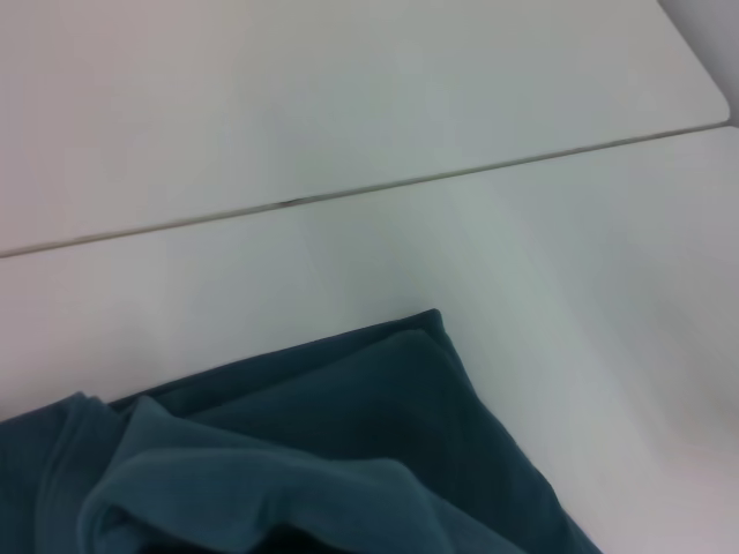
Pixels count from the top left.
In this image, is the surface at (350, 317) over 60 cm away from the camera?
No.

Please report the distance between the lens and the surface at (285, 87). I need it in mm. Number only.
434

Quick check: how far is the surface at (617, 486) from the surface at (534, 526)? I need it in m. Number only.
0.066

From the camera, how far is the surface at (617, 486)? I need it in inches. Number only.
15.4

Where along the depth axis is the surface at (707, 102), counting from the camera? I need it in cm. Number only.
61.7

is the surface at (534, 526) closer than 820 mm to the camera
Yes.

